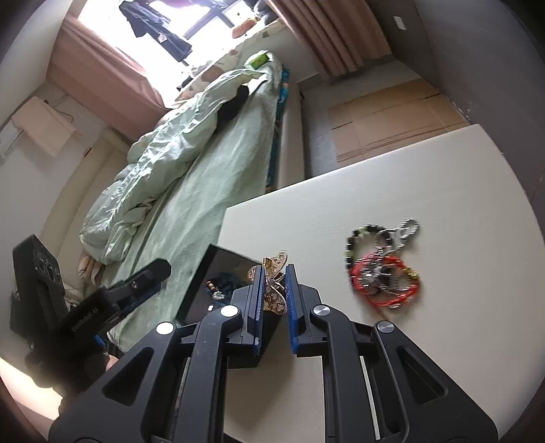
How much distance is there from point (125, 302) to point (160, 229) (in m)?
0.50

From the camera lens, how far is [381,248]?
18.6cm

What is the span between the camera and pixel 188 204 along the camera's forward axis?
1.699 ft

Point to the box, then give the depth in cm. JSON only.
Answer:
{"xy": [201, 290], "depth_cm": 24.9}

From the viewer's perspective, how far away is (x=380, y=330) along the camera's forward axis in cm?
6.1

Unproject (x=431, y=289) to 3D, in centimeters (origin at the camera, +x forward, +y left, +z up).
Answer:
(13.7, -13.9, -6.2)

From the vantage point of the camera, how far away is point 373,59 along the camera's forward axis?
3.671 ft

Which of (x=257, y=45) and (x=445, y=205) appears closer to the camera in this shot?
(x=445, y=205)

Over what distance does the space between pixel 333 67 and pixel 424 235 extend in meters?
1.52

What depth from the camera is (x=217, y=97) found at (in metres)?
0.67

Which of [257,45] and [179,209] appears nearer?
[179,209]

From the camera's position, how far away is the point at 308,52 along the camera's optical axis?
1.10 meters

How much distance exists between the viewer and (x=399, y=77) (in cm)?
91.9

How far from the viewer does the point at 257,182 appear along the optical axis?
1.694ft

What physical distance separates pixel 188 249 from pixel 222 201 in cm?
12.2

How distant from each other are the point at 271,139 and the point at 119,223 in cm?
78.2

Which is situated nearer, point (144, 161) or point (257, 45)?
point (144, 161)

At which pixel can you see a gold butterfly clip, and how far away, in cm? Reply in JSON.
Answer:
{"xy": [272, 283], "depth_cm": 11.9}

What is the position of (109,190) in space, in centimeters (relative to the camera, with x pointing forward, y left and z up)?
(112.6, 114.3, 19.4)
